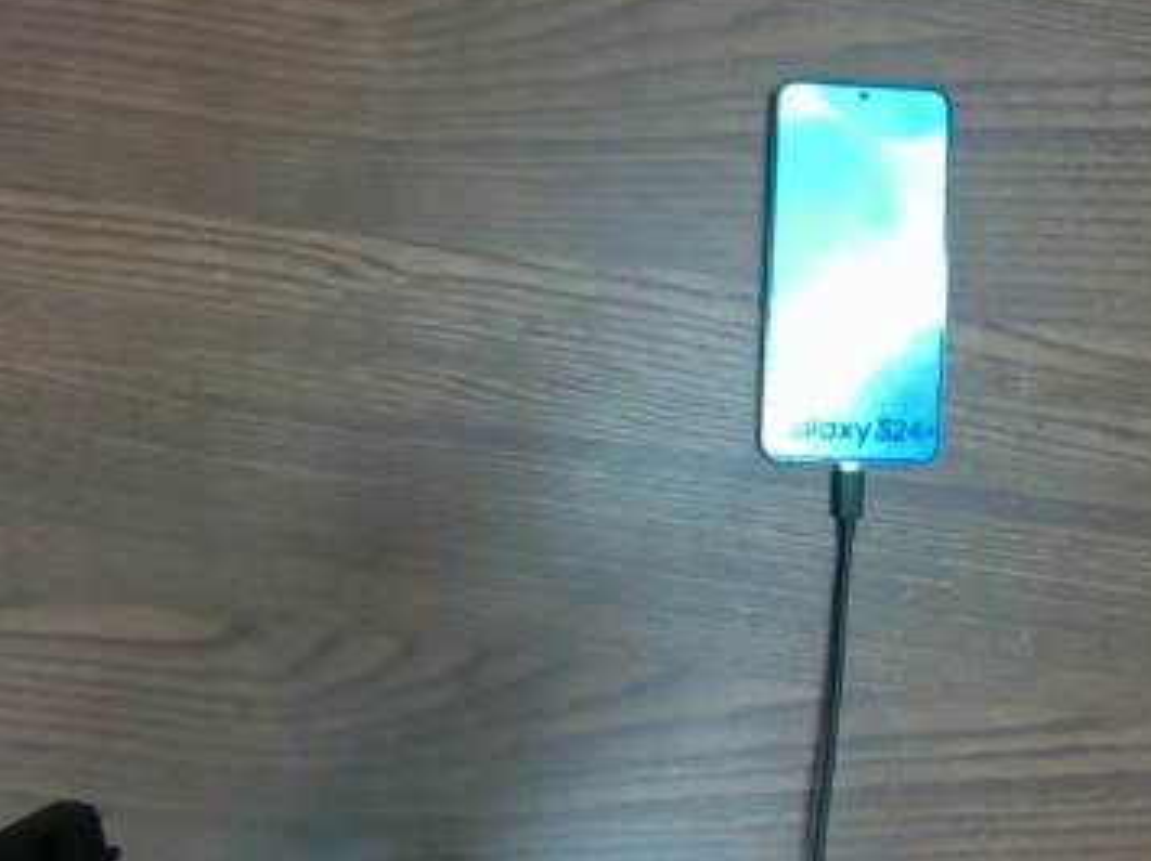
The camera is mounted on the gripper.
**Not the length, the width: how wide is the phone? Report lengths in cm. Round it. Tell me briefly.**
Best guess: 8 cm.

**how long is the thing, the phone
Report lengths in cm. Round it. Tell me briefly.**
That's around 16 cm.

